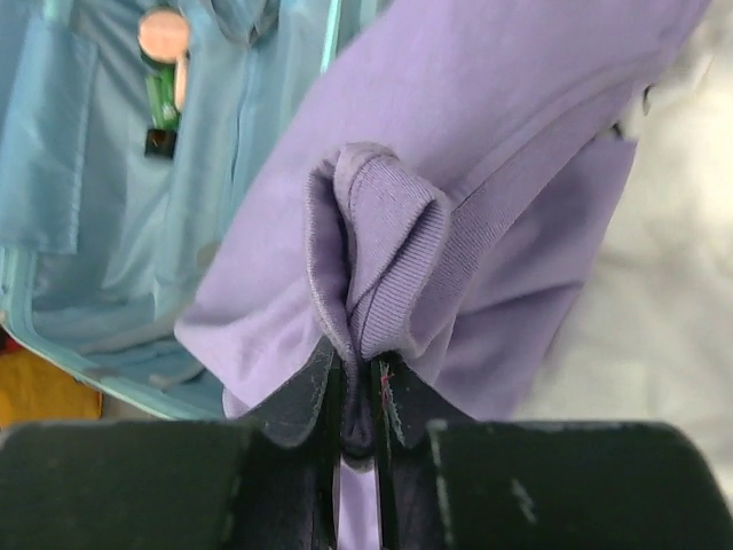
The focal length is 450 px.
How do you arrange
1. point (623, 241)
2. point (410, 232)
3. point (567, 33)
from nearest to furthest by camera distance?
point (410, 232) → point (567, 33) → point (623, 241)

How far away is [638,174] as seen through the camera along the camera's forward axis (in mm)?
185

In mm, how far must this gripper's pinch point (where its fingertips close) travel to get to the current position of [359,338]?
43

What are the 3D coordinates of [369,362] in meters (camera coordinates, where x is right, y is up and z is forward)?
(0.001, -0.021, 0.107)

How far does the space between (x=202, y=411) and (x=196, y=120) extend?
1.027ft

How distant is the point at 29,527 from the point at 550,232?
17.1 centimetres

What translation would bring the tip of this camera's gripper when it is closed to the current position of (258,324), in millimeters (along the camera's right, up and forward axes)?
(-41, 1, 31)

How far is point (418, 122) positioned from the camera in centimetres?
15.3

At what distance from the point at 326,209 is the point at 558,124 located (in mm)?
88

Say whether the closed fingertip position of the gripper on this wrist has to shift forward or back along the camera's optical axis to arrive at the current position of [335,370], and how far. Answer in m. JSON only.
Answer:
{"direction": "back", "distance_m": 0.044}

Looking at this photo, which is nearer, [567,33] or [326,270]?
[326,270]

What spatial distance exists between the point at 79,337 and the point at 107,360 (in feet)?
0.312

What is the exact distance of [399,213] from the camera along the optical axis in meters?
0.095

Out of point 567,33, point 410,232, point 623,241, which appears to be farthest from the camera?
point 623,241

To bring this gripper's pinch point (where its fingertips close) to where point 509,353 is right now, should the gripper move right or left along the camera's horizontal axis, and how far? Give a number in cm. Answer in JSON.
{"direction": "right", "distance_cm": 5.6}

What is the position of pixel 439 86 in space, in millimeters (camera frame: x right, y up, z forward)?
(25, 64, 150)

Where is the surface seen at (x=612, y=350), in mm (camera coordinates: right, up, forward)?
(92, -27, 164)

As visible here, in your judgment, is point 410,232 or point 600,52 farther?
point 600,52

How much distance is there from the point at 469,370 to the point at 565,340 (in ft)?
0.136

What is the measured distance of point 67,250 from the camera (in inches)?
19.67

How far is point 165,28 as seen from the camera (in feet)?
1.605

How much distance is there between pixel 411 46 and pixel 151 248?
45.6 centimetres

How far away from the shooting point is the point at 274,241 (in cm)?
19.6

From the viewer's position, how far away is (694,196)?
0.181 metres

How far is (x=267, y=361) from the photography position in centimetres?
17.7

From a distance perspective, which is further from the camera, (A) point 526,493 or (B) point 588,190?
(B) point 588,190

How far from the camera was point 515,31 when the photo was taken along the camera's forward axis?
146 mm
